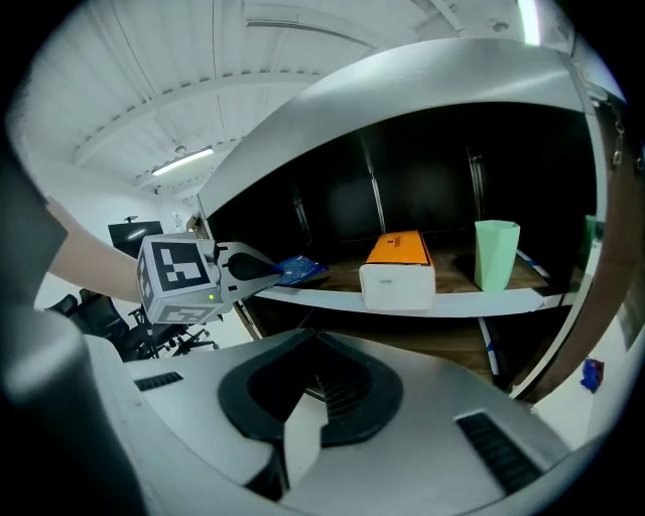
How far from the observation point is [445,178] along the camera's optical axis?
388 millimetres

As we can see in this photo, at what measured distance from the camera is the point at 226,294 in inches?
6.66

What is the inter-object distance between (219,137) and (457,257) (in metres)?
3.713

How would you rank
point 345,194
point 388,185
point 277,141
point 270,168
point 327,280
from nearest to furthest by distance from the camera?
point 277,141 → point 270,168 → point 327,280 → point 388,185 → point 345,194

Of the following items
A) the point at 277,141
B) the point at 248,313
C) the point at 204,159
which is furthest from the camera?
the point at 204,159

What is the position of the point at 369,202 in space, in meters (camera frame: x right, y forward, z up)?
(0.187, 0.554, 0.212)

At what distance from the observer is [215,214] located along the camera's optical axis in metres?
0.334

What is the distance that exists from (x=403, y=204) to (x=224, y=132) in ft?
11.019

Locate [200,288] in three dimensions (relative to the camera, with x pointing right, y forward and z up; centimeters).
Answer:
(-11.7, 12.3, -3.1)

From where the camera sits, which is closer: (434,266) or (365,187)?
(434,266)

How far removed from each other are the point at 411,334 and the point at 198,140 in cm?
379.8

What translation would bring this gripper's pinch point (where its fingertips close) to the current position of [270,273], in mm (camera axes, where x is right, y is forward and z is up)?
(-78, 142, 25)

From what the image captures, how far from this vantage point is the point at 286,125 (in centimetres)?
15.0

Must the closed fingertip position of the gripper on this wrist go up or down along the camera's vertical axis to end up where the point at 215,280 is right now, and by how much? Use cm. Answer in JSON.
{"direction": "up", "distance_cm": 2.5}

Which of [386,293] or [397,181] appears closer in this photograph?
[386,293]

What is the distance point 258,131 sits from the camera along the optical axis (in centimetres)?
17.1

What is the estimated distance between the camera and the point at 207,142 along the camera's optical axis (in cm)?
210.4

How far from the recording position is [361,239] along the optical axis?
613 millimetres

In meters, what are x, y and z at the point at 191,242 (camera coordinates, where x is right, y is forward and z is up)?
(-0.143, 0.138, 0.016)

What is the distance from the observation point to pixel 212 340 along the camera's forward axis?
4.351 feet

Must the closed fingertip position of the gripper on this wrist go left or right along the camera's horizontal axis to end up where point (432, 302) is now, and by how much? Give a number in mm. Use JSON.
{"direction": "right", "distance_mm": 146}

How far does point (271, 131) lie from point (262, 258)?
0.636 ft

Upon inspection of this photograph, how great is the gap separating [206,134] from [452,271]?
3.564 meters

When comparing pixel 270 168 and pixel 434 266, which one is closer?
pixel 270 168

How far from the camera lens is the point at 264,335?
0.481 m

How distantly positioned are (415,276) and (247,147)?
29.6 centimetres

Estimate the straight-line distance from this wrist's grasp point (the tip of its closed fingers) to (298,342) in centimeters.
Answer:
2.1
